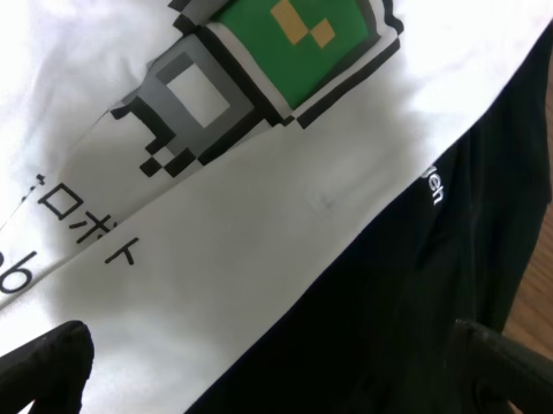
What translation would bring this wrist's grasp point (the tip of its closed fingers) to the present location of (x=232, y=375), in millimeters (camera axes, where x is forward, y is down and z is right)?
(58, 35, -16)

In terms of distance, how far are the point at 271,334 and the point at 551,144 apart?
0.207 m

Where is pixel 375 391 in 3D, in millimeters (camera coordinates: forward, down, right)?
(175, 87, 46)

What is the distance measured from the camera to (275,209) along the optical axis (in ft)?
0.517

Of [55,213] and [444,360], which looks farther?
[444,360]

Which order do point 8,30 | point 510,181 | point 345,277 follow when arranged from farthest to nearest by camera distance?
point 510,181 → point 345,277 → point 8,30

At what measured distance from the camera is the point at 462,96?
187 mm

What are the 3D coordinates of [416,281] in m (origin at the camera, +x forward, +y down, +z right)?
(0.181, 0.036, 0.067)

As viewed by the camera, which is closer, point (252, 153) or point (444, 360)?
point (252, 153)

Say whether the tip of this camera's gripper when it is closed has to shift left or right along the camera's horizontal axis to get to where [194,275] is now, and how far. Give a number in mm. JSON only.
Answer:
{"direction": "left", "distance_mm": 30}

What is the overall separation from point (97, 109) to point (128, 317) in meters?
0.078

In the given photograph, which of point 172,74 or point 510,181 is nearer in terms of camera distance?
point 172,74

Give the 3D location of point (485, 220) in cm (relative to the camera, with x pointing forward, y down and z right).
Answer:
(19.5, 0.7, 10.9)

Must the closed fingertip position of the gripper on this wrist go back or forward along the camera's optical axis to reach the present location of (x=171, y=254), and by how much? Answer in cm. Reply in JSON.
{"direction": "forward", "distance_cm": 4.9}

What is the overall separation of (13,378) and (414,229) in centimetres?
16.0

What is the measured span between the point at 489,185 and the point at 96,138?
0.188m

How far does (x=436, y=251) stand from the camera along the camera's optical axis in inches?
7.21

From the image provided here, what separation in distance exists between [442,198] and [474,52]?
0.253 feet

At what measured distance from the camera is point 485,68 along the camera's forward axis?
19.2 cm

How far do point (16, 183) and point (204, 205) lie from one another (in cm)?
6.6

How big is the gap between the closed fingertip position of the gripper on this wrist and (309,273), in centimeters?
6.7

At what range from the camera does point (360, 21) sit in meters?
0.167

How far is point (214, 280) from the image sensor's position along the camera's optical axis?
149 mm

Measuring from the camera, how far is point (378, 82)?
17.3 centimetres

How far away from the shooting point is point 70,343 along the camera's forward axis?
8.5cm

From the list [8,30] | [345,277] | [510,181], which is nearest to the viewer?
[8,30]

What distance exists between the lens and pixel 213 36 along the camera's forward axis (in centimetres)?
14.5
